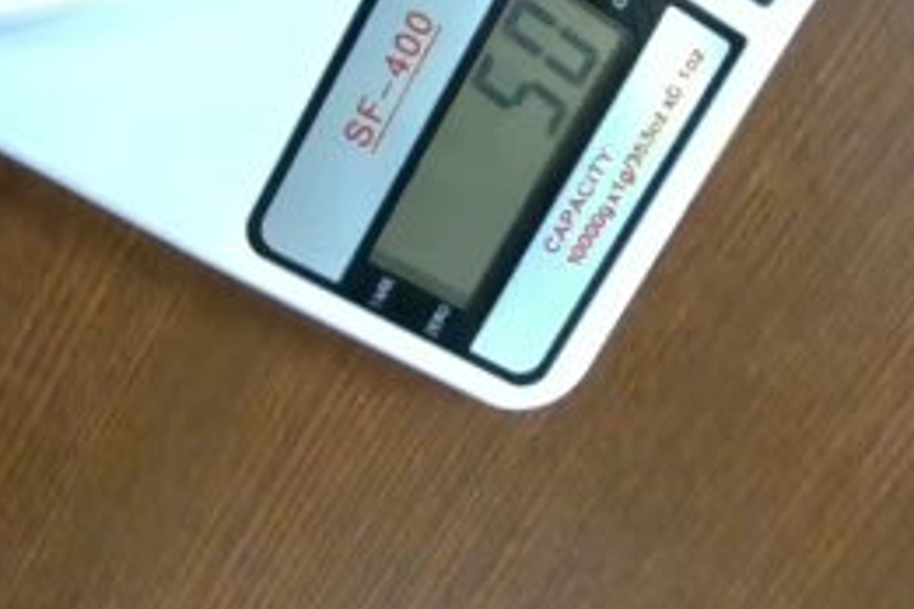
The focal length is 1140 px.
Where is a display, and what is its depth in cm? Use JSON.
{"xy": [558, 43], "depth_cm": 17.8}
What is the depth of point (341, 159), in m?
0.179
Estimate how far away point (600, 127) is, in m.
0.184
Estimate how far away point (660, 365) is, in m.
0.214
